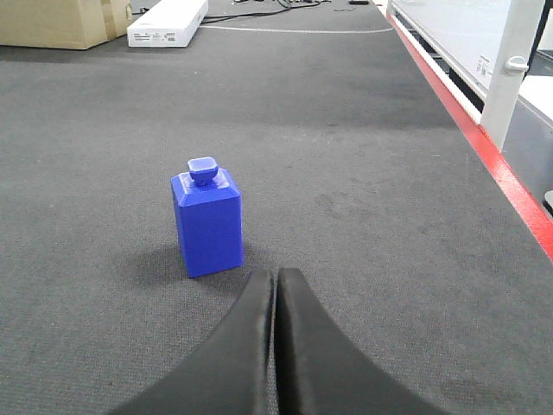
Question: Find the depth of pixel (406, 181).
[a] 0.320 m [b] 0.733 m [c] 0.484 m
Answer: c

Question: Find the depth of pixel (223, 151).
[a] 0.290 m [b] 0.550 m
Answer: b

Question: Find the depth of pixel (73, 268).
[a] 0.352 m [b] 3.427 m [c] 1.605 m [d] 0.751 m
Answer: a

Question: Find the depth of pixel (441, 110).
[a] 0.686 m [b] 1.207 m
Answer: a

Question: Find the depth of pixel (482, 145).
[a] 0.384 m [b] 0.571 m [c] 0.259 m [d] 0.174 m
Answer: b

